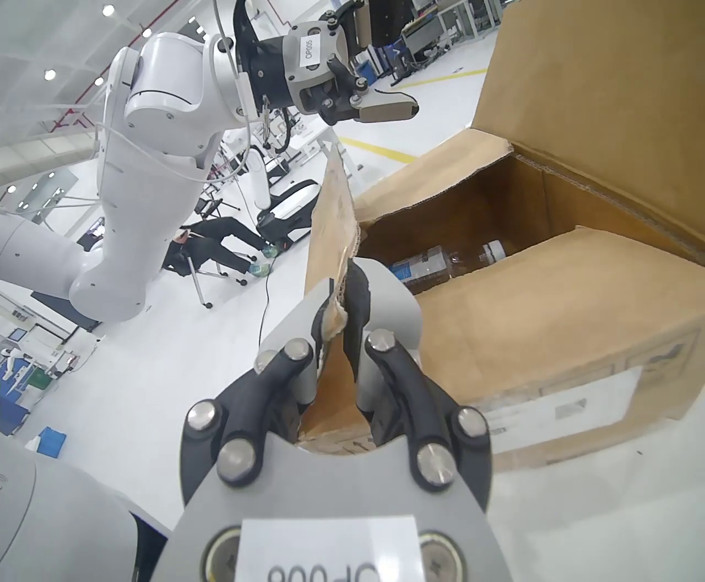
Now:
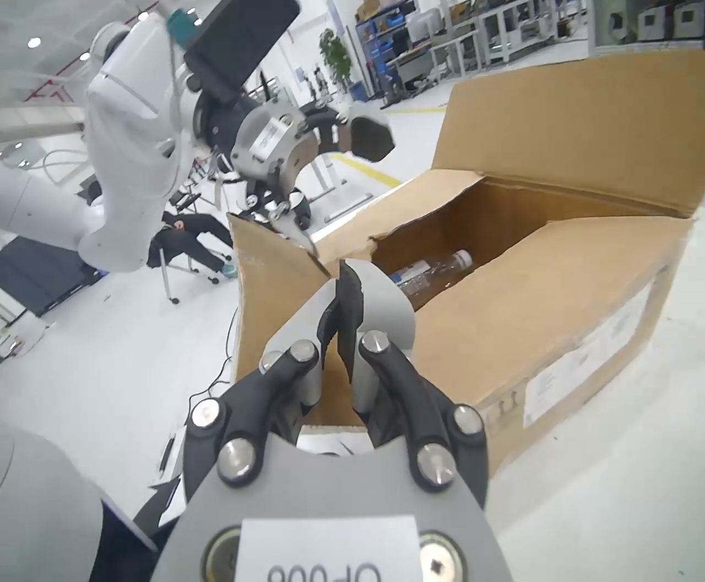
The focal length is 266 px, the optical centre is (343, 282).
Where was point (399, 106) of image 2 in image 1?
[410, 79]
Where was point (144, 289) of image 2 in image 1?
[180, 296]
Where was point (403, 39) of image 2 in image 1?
[408, 9]
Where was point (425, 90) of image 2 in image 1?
[437, 58]
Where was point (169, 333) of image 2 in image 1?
[206, 337]
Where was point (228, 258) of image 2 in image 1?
[253, 258]
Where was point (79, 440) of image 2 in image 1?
[133, 445]
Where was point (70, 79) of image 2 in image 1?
[88, 105]
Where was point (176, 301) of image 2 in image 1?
[209, 305]
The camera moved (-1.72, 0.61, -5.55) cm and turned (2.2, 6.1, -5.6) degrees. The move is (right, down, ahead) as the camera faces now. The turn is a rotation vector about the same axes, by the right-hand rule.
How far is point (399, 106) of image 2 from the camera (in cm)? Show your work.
Same point in image 1: (410, 79)
Lens distortion: too large to triangulate
Depth by eye ≈ 447.0 cm
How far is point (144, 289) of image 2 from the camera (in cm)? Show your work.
Same point in image 1: (180, 296)
Lens distortion: small
Corrected for the turn = (180, 296) rotated by (-2.2, -6.1, 5.6) degrees = (137, 289)
Shift in x = 137 - 144 = -7 px, too small to triangulate
Depth by eye ≈ 310.0 cm
